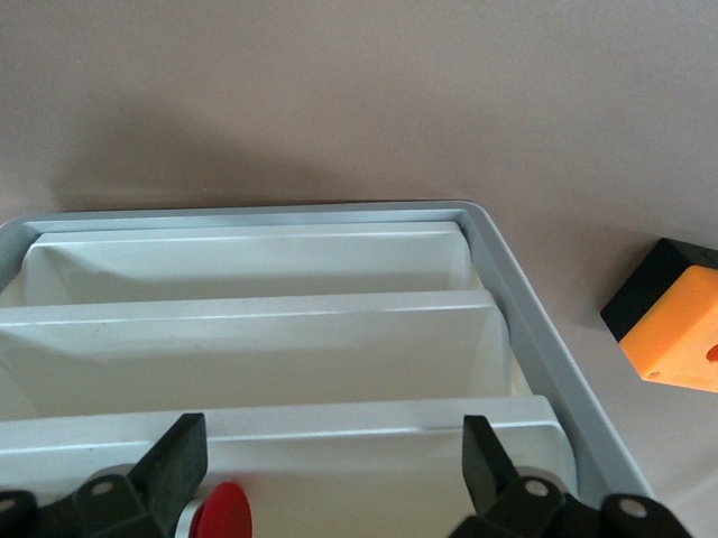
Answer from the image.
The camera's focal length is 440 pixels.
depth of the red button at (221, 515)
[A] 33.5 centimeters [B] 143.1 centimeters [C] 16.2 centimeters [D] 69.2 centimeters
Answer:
C
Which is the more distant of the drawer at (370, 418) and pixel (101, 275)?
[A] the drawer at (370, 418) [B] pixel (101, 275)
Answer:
B
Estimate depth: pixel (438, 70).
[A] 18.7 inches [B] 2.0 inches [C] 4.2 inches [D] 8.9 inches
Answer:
D
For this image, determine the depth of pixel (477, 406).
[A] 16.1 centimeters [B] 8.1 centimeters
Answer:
A
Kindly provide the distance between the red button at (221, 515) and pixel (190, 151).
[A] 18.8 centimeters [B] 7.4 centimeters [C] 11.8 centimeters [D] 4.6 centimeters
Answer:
A
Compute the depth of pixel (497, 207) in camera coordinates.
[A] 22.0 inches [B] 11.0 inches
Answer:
B
